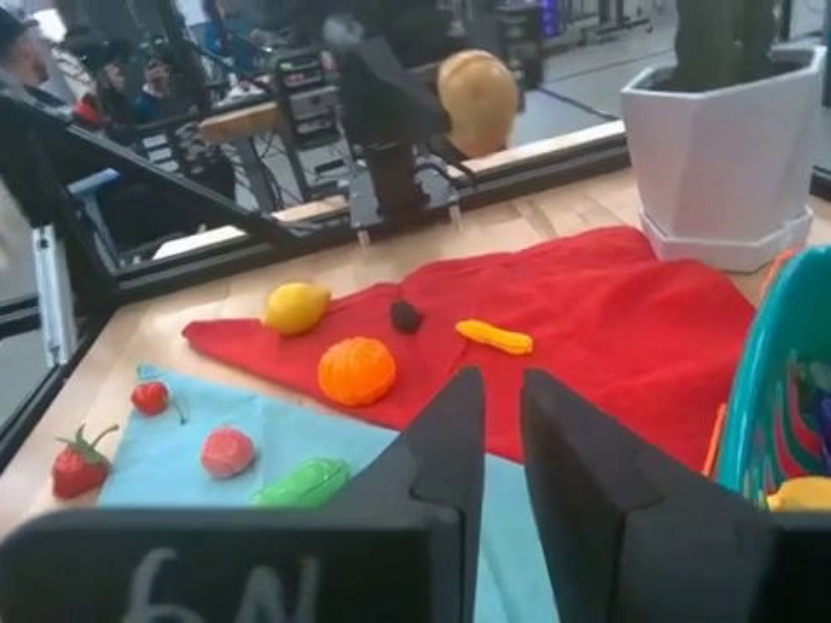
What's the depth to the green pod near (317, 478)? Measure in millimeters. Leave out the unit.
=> 311
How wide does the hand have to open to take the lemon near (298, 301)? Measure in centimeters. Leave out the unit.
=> 4.9
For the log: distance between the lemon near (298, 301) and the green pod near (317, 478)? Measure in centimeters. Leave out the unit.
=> 20.3
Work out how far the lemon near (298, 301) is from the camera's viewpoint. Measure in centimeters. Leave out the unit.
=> 47.8
